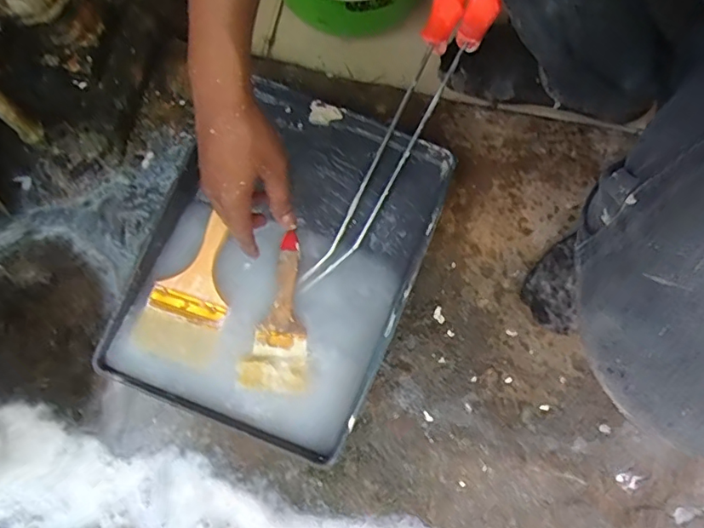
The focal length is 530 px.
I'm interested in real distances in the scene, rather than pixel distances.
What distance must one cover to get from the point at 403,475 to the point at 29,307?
19.45 inches

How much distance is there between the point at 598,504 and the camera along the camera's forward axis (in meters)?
0.601

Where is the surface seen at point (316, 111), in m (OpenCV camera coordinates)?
(-0.040, -0.170, 0.598)

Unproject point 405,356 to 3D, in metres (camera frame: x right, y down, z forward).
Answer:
(0.062, 0.107, 0.619)

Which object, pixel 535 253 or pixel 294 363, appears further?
pixel 535 253

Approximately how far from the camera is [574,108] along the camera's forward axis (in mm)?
635

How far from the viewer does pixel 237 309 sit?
58.5 cm

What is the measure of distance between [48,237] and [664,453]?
77.7cm

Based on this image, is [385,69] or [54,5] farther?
[385,69]

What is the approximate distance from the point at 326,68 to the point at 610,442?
0.569 metres

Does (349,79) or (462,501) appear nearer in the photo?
(462,501)

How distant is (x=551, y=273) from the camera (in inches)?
23.51

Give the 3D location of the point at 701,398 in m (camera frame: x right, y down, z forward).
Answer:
(0.122, 0.047, 0.187)

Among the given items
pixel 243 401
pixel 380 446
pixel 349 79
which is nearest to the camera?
pixel 243 401

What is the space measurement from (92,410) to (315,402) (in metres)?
0.289

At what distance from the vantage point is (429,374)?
0.618 metres

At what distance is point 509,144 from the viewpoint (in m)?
0.648

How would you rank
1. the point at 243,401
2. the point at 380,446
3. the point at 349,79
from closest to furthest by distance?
the point at 243,401 → the point at 380,446 → the point at 349,79

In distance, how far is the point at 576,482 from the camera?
60.3 centimetres

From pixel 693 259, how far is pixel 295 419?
44.6 cm

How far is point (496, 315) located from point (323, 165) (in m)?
0.265

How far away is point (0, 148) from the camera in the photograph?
64.6 cm

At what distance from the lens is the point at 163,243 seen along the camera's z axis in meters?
0.597
